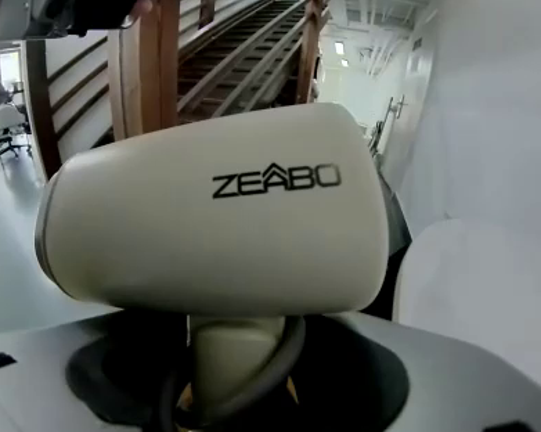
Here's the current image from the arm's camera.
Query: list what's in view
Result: A cream ZEABO device that looks like a hair dryer, a staircase with railings, wooden posts, a white wall, a door and an office chair.
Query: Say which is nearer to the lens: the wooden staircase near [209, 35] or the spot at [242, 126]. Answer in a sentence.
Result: Measured from the camera, the closer of the wooden staircase near [209, 35] and the spot at [242, 126] is the spot at [242, 126].
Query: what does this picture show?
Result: A close-up of a cream ZEABO-branded device, likely a hair dryer, with a staircase and a white hallway behind it.
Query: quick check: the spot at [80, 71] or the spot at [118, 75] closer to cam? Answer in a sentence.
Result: Of the spot at [80, 71] and the spot at [118, 75], the camera is closer to the spot at [118, 75].
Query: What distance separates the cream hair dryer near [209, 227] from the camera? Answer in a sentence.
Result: The distance between the camera and the cream hair dryer near [209, 227] comes out to 55 mm.
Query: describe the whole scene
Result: A cream, rounded device marked ZEABO fills the foreground, with dark and pale grey shapes around its lower part. Behind it are a staircase with railings and brown wooden posts, with a bright white corridor and a door to the right. An office chair is partly visible at the left edge.
